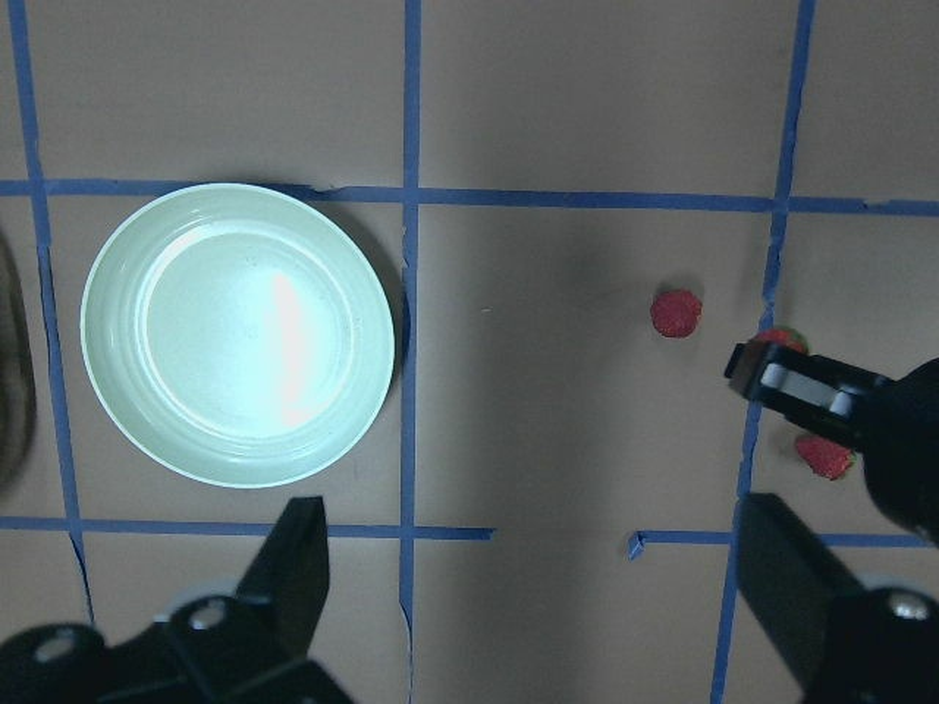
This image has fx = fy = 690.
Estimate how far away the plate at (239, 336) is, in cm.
43.0
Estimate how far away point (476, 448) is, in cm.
47.4
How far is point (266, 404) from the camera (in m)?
0.459
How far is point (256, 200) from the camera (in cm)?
41.5
